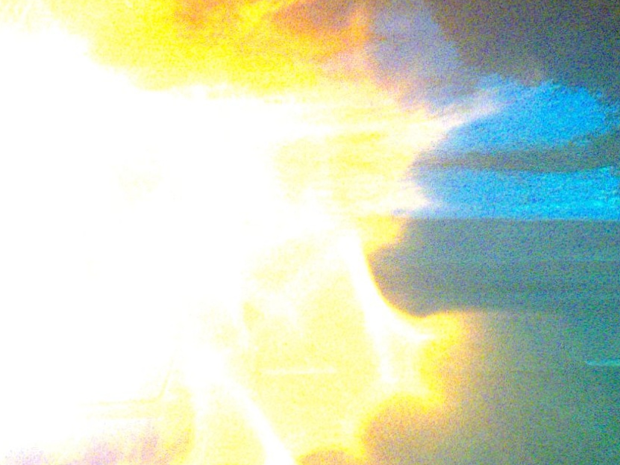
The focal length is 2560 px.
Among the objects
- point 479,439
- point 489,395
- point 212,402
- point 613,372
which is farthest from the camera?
point 613,372

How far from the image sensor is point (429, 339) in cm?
1498

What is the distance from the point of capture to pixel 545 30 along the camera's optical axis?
45847 mm

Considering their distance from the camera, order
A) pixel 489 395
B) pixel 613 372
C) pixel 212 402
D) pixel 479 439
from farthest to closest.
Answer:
pixel 613 372 > pixel 489 395 > pixel 479 439 > pixel 212 402

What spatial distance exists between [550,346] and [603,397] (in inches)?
85.5

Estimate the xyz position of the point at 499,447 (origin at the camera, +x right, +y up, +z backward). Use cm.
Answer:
(80, -90, -1080)

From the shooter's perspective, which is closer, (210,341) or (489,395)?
(210,341)

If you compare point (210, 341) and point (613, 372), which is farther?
point (613, 372)

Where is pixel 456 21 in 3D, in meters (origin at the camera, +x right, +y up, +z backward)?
(2.69, 3.83, -46.53)

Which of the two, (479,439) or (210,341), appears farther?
(479,439)

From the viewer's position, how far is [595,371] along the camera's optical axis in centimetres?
1353

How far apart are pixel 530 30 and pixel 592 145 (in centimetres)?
445

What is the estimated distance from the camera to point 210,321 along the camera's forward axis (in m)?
8.01

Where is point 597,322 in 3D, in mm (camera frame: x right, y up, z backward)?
(1765, -549, -15687)

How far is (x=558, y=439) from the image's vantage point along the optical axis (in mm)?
10882

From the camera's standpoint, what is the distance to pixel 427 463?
1041 centimetres

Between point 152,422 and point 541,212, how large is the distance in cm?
2435

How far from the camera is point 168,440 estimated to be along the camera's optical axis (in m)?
7.85

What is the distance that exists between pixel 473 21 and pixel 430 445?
35979mm

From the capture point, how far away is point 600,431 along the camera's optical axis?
438 inches

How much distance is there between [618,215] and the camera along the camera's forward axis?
32393mm

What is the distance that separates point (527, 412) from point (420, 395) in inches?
30.6

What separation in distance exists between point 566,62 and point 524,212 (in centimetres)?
1412
